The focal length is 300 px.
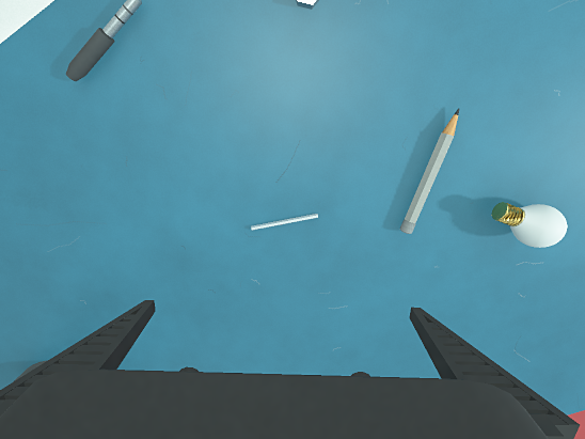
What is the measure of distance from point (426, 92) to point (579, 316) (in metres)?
0.24

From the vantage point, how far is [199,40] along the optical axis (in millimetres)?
189

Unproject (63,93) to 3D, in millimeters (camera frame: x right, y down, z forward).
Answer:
(-154, -85, 200)

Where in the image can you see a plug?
(101,41)

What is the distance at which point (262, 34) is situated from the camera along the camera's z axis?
18.9 cm

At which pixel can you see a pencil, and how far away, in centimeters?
[429, 175], 21.0 centimeters

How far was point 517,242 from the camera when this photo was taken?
9.35 inches

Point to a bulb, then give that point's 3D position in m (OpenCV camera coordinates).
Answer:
(533,223), at (0.162, 0.003, 0.205)

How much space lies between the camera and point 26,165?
0.22m

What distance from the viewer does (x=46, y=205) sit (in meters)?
0.23

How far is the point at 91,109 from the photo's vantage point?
20.4 cm

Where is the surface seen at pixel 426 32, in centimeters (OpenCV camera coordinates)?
(8.4, -11.8, 18.8)

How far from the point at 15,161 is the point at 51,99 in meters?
0.06

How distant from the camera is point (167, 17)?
0.18m

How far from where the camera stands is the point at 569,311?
259 millimetres
